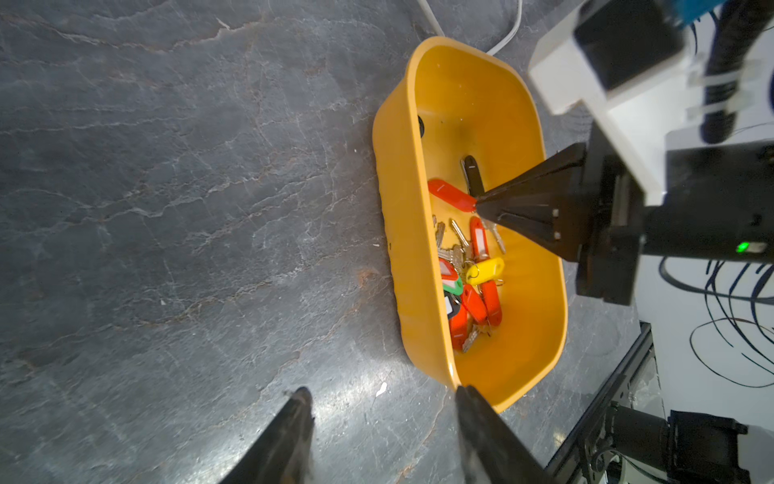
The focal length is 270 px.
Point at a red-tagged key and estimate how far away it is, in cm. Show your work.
Position in the image: (490, 295)
Edges: (486, 282), (499, 325)
Apparent span = √((499 - 486)² + (325 - 282)²) = 45 px
True span ≈ 4.5 cm
Depth = focal length · true span / apparent span = 270 · 4.5 / 45 = 27.0 cm
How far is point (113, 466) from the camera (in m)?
0.13
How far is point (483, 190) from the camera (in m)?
0.29
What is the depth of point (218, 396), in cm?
15.1
